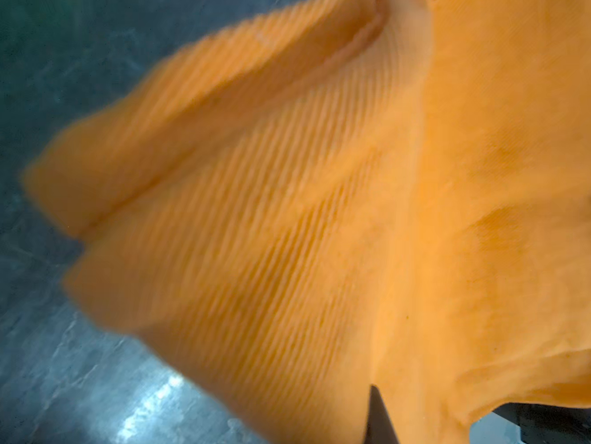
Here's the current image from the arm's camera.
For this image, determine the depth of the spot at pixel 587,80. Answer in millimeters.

Approximately 106mm.

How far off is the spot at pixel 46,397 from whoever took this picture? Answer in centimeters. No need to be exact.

It's roughly 12cm from the lens.

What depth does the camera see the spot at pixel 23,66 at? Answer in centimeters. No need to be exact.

Approximately 11cm.

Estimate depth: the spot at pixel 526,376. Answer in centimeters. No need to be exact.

Around 17cm.

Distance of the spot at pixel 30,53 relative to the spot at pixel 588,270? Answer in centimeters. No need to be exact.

approx 24cm

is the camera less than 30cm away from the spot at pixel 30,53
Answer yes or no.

Yes

